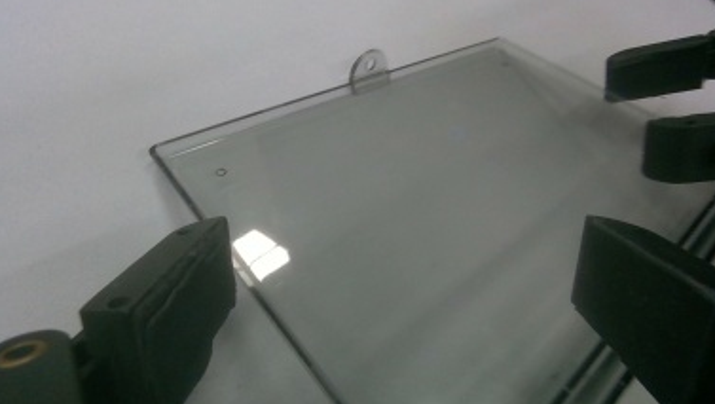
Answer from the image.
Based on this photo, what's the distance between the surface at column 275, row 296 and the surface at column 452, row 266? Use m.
I'd say 0.061 m.

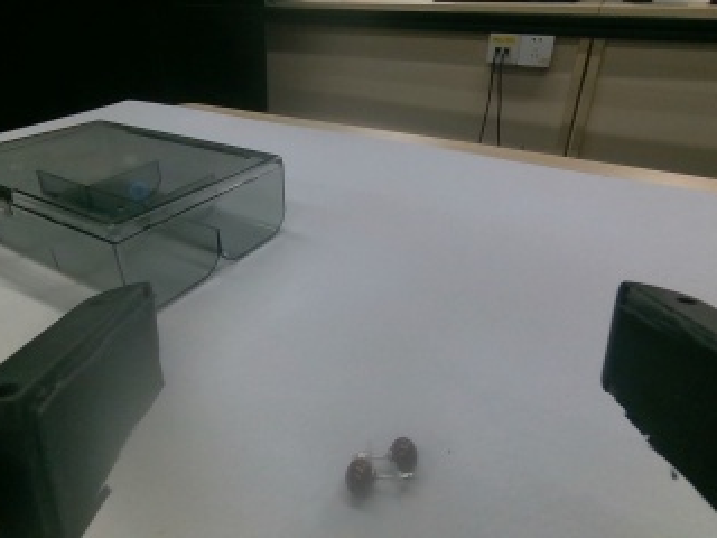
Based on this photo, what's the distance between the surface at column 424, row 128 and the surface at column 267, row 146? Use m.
I'd say 1.227 m.

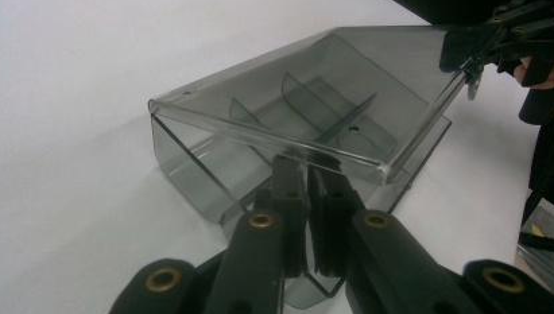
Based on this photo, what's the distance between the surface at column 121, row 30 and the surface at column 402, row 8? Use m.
I'd say 0.434 m.

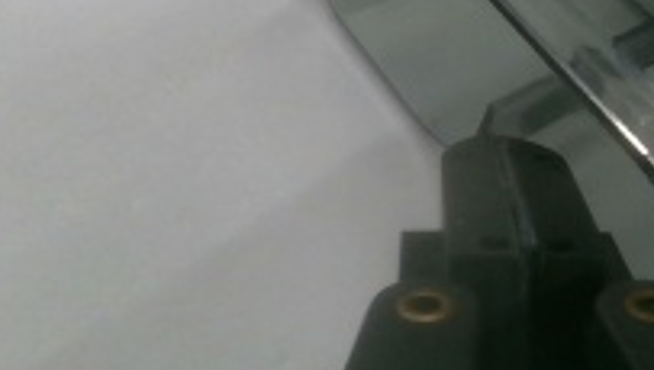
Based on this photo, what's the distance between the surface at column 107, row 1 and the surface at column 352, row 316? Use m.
I'd say 0.082 m.

